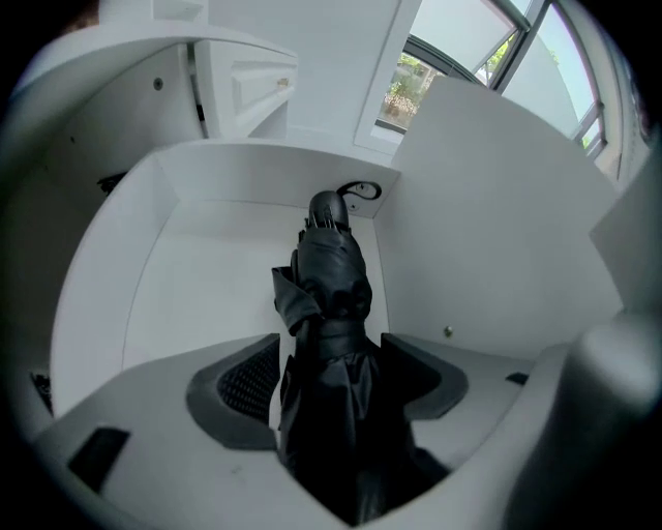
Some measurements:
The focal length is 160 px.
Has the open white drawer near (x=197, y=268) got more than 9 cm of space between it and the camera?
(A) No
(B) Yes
B
